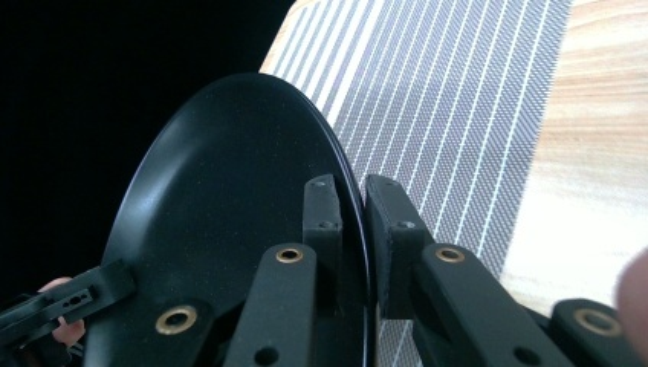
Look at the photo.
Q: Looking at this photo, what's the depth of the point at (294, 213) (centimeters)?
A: 14.5 cm
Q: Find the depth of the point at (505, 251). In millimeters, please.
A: 159 mm
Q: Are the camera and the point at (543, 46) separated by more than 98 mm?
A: Yes
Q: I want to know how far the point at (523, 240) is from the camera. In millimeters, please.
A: 156 mm
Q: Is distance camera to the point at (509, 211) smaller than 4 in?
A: No
